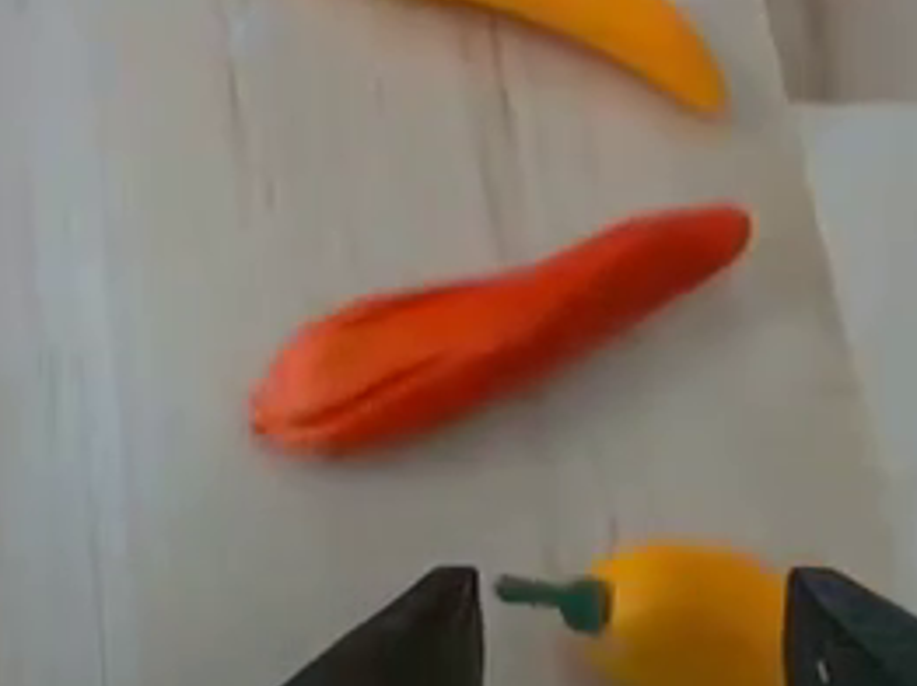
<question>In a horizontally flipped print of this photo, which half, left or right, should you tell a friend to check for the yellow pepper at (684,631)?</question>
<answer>left</answer>
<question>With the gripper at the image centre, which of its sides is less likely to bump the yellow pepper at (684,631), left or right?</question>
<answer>left</answer>
